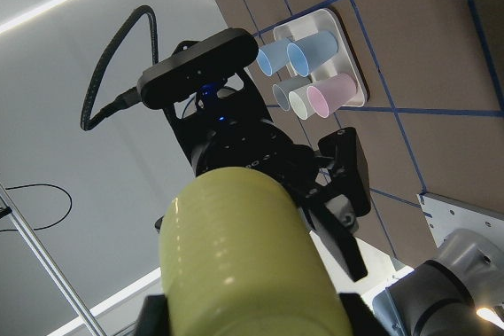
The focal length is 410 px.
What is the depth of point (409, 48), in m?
0.67
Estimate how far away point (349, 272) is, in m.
0.17
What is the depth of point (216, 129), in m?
0.28
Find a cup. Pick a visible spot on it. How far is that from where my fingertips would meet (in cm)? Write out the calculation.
Where the fingertips would meet: pixel (252, 313), depth ≈ 16.0 cm
Cup: pixel (310, 51), depth ≈ 83.2 cm
Forward = object depth - fingertip depth = 83.2 - 16.0 = 67.2 cm
Right of the fingertips ≈ 16.6 cm
Down from the fingertips ≈ -28.6 cm
Distance = sqrt(forward^2 + right^2 + down^2) = sqrt(67.2^2 + 16.6^2 + (-28.6)^2) = 74.9 cm
